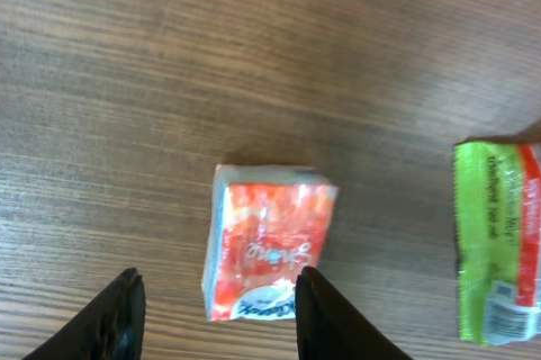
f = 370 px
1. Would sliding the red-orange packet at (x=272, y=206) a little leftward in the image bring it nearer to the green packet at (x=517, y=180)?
No.
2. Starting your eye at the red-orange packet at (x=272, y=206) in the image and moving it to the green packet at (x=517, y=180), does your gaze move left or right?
Right.
